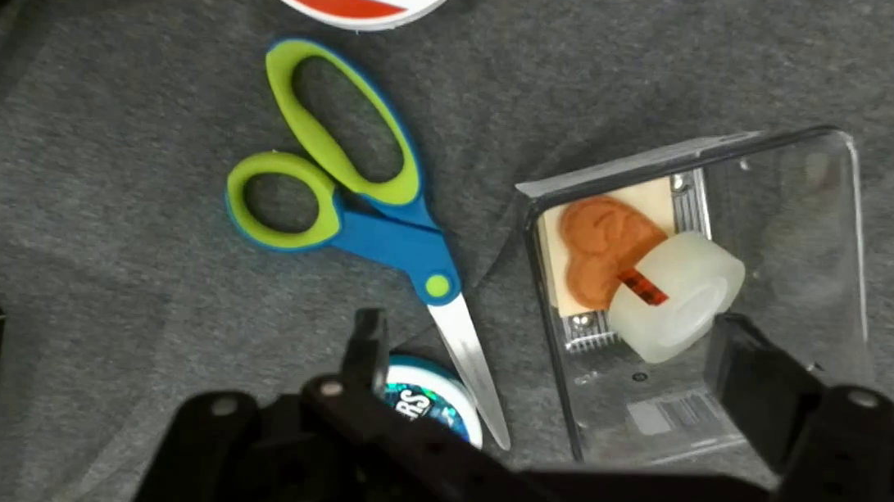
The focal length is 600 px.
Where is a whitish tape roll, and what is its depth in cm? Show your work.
Pixel: (680, 295)
Edges: (629, 346), (717, 246)
Apparent size = √((717 - 629)² + (346 - 246)²) = 133 px
Actual size ≈ 5.3 cm
Depth = focal length × actual size / apparent size = 600 × 5.3 / 133 = 23.9 cm
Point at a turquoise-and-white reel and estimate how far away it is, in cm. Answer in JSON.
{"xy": [433, 400], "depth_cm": 27.0}
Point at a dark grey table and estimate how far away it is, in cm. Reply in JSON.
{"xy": [138, 251], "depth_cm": 26.6}
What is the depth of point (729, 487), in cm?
9.2
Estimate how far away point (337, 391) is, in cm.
11.4
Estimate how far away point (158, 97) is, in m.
0.248
